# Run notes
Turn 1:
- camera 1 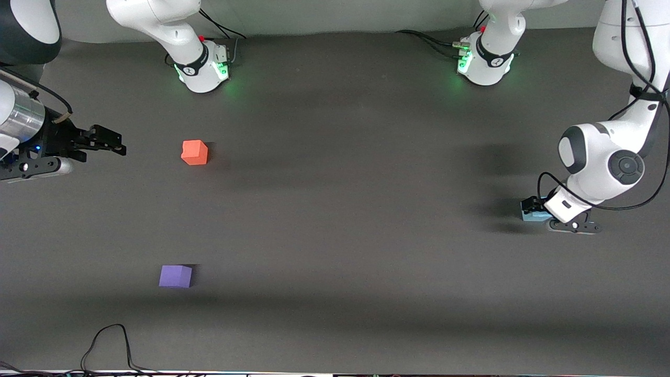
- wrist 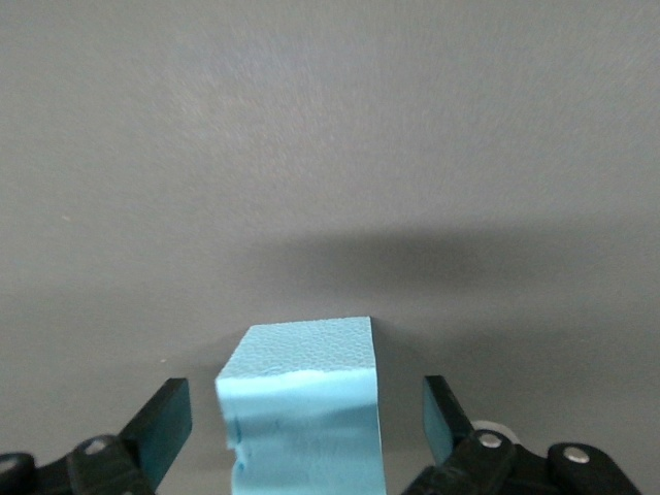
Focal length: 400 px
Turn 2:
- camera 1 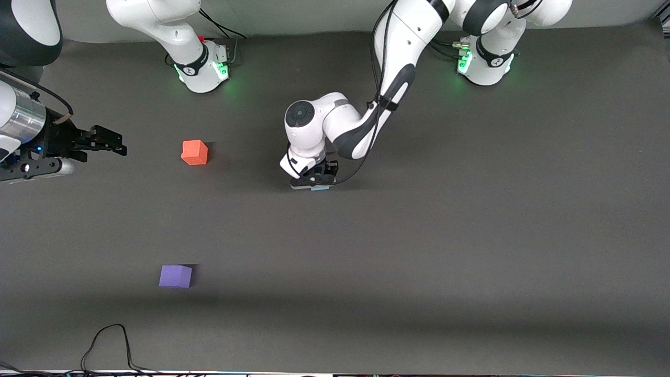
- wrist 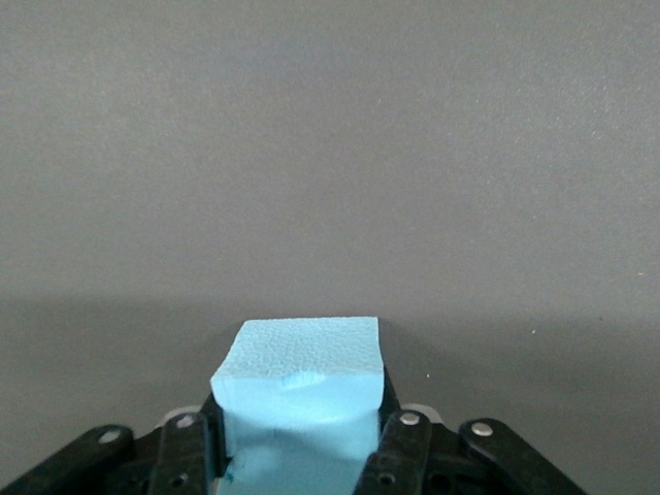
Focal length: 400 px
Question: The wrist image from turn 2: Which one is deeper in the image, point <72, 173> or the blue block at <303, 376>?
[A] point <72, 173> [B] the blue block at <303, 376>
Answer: [A]

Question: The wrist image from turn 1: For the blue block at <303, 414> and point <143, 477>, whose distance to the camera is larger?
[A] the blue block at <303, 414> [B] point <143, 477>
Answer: [A]

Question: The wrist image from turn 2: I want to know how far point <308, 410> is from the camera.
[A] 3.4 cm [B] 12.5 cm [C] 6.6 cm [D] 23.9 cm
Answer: [B]

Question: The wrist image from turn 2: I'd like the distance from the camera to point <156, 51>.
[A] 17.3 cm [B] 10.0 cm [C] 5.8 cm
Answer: [A]

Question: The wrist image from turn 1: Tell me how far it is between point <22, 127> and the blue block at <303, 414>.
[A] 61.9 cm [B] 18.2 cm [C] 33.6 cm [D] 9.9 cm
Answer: [B]

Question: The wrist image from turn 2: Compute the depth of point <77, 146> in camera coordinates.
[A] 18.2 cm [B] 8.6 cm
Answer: [A]

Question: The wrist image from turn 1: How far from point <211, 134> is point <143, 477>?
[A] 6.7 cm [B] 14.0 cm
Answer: [B]

